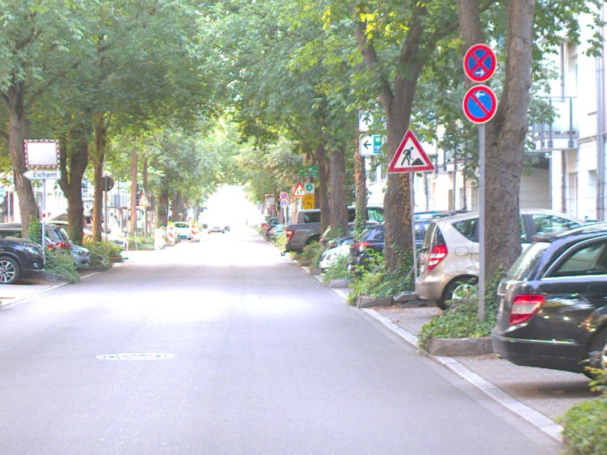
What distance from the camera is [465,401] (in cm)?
1643

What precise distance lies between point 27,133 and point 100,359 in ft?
99.9

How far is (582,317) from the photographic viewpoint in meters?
16.1

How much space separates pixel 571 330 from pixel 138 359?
6399mm

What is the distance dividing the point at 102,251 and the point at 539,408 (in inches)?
1837

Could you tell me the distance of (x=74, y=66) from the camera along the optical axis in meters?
49.8

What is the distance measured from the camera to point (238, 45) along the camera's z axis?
46.4 metres

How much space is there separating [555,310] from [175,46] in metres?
35.0

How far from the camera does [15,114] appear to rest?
51217 mm

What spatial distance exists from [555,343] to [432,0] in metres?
14.5

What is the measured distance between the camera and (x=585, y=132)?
50558 millimetres

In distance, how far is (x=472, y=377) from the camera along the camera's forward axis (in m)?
19.3

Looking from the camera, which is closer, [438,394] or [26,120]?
[438,394]

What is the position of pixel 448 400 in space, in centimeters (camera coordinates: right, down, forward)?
(122, 146, 1648)

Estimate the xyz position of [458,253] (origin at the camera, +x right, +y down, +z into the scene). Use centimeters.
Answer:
(233, 38, 2929)

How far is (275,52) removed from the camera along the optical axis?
158 feet

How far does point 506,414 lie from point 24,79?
38698 mm

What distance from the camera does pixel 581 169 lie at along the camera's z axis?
5251 cm

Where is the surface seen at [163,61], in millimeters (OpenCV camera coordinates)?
(-4232, -5008, 58914)
